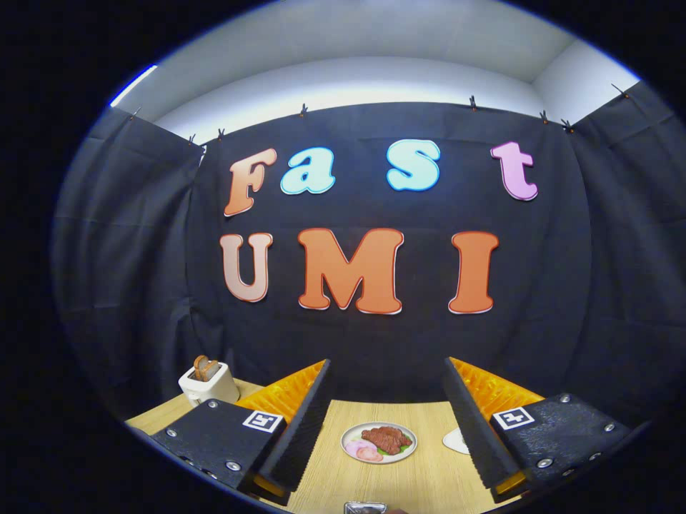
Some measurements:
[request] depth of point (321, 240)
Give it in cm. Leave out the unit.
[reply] 75.7
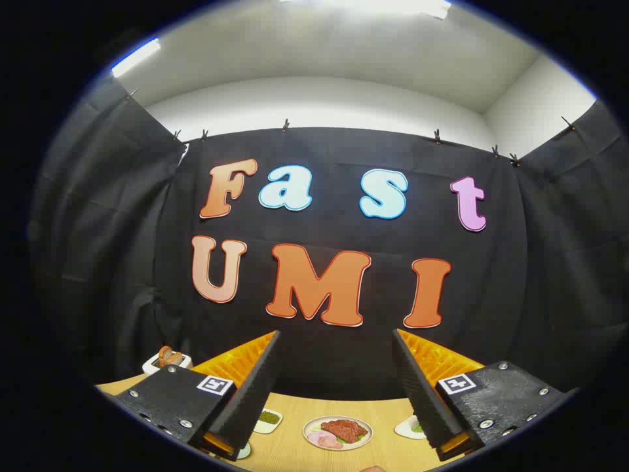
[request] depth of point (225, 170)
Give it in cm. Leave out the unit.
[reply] 88.7
